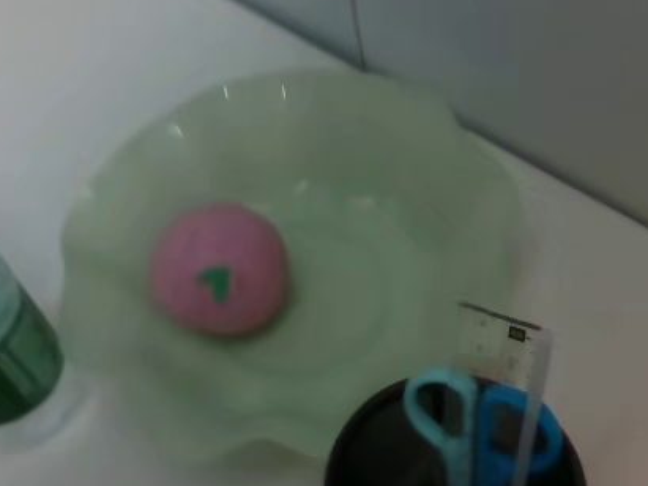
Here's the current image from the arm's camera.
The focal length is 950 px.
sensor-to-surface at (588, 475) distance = 41.2cm
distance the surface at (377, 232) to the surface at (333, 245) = 2.4cm
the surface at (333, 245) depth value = 49.1cm
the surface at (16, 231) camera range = 53.3cm
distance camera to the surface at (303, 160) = 50.6cm
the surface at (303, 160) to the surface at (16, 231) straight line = 16.9cm
